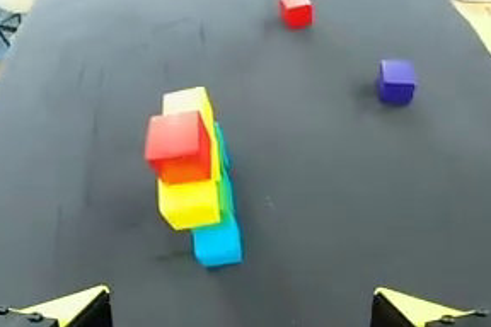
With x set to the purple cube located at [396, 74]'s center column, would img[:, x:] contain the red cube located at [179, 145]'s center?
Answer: no
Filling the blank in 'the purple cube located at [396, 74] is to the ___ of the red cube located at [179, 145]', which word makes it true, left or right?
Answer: right
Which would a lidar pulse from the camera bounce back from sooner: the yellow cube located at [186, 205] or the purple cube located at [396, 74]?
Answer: the yellow cube
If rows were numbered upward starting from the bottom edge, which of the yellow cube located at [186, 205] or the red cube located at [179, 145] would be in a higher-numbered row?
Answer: the red cube
